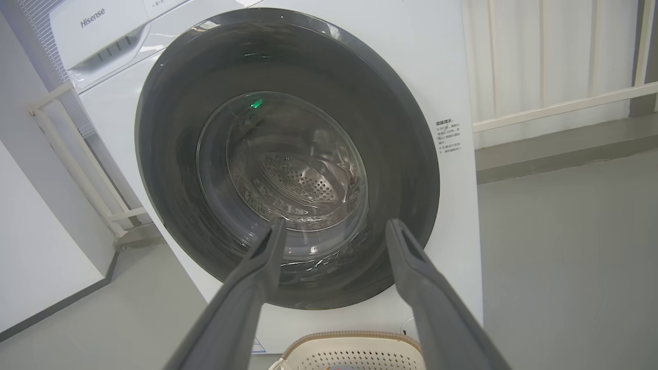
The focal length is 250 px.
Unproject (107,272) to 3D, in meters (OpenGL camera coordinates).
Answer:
(-1.188, -0.467, -1.299)

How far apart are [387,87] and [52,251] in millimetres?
1709

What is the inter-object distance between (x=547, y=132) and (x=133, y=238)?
2232 millimetres

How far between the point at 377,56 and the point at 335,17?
79mm

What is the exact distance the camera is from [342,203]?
0.436 metres

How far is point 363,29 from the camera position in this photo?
0.290 meters

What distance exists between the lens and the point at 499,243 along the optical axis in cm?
72.8

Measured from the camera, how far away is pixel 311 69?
28.8 cm

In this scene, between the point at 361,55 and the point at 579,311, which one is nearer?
the point at 361,55

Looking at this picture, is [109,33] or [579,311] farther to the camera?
[579,311]

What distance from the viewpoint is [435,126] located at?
0.322 m

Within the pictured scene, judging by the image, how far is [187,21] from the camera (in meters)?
0.318

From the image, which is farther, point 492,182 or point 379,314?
point 492,182

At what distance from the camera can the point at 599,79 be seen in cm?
87.9

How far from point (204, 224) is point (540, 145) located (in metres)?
1.326

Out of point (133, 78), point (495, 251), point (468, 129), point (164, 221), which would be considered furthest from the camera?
point (495, 251)

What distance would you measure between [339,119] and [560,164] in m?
1.201

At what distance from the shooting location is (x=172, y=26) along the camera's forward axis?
1.062 feet

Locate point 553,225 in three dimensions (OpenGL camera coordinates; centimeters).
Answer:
(66.6, -12.0, -71.8)

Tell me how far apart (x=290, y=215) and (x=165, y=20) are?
1.137 ft

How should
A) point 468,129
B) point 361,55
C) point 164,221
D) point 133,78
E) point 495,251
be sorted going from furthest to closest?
1. point 495,251
2. point 164,221
3. point 133,78
4. point 468,129
5. point 361,55

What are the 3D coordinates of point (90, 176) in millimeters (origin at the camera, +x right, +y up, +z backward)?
(-1367, 53, -1385)

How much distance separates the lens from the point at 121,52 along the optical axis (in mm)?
349
